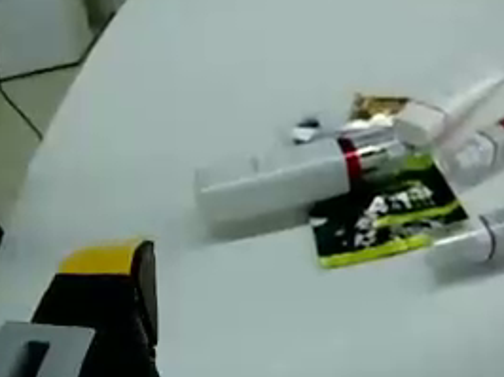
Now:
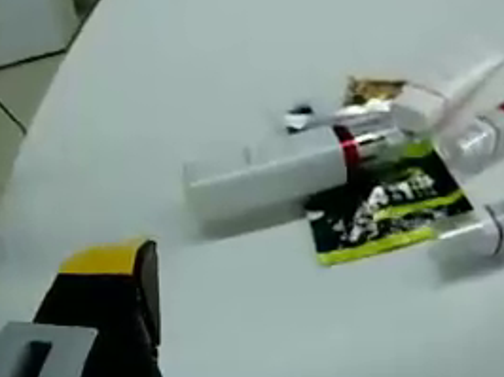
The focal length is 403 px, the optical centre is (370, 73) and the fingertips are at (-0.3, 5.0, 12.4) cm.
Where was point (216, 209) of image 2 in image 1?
[225, 214]
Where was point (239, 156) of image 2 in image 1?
[247, 164]
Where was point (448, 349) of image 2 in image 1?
[440, 350]
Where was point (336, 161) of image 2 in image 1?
[339, 171]
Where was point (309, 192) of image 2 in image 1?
[314, 199]
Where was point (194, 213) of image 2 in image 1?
[203, 217]
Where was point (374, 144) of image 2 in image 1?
[375, 156]
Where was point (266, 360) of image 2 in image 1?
[265, 356]
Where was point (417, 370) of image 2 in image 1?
[410, 368]
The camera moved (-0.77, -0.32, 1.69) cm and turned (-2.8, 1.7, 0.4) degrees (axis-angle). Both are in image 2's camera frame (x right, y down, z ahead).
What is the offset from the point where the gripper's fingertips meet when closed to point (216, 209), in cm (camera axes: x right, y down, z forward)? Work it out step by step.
Same point in image 1: (225, 214)
Lens distortion: too large to triangulate
Depth ≈ 26.4 cm
Right of the camera ≈ -11.1 cm
Down from the camera ≈ 9.8 cm
Offset = (right, down, depth) - fingertips = (-11.1, 9.8, 26.4) - (-0.3, 5.0, 12.4) = (-10.8, 4.8, 14.0) cm
Between the fingers? no
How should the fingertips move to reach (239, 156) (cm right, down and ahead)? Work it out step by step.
Same point in image 1: (247, 164)
Lens distortion: too large to triangulate
Depth ≈ 27.9 cm
Right of the camera ≈ -9.6 cm
Down from the camera ≈ 6.1 cm
Offset = (right, down, depth) - fingertips = (-9.6, 6.1, 27.9) - (-0.3, 5.0, 12.4) = (-9.3, 1.1, 15.5) cm
Between the fingers? no
